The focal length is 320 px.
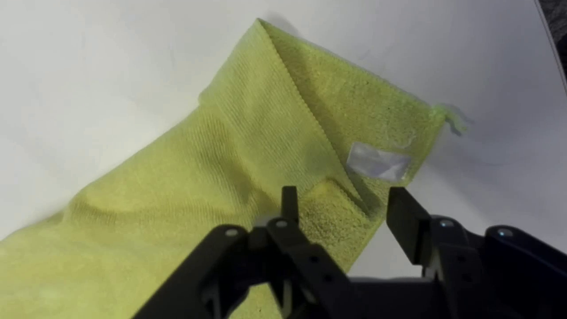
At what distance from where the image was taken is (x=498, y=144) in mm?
198

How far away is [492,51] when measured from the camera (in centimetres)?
18.7

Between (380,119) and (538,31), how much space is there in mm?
98

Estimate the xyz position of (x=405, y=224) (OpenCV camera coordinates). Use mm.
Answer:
(54, 28, 146)

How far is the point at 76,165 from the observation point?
0.233m

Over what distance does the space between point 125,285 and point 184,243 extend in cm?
6.2

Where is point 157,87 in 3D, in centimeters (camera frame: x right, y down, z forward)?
(-8.3, -4.9, 21.3)

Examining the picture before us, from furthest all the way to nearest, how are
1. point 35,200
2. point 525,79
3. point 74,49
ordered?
point 35,200 → point 74,49 → point 525,79

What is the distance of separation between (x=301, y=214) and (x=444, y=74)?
0.121 m

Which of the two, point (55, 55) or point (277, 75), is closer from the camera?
point (277, 75)

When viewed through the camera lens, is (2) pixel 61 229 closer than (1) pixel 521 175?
No

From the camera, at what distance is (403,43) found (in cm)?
19.2

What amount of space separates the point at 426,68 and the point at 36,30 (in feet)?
0.820

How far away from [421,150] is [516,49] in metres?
0.076

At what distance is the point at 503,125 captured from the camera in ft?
0.641

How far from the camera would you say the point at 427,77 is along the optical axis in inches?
7.67

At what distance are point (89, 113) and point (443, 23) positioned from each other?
0.763 ft

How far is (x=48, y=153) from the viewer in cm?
23.3

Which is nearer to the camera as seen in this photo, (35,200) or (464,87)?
(464,87)

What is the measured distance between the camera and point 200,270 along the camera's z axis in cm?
9.7

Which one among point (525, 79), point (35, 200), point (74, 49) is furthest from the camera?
point (35, 200)

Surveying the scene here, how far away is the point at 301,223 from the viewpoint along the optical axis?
20.9 cm

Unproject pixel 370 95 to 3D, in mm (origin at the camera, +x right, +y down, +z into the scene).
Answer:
(52, -40, 196)
